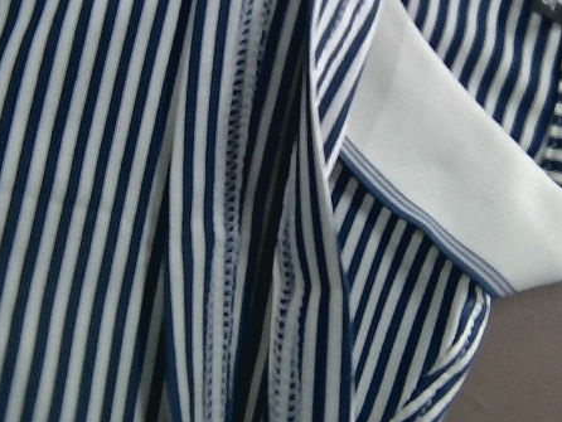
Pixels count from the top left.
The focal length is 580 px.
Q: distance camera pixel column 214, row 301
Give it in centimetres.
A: Somewhere near 15 cm.
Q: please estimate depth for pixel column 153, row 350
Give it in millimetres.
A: Its depth is about 155 mm.
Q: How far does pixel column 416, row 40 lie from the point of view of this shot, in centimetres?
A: It's about 17 cm away.
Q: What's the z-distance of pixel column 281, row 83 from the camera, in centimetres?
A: It's about 15 cm away.
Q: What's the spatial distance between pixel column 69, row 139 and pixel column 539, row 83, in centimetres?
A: Looks like 14 cm.
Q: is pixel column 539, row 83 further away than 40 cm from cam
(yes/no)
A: No.
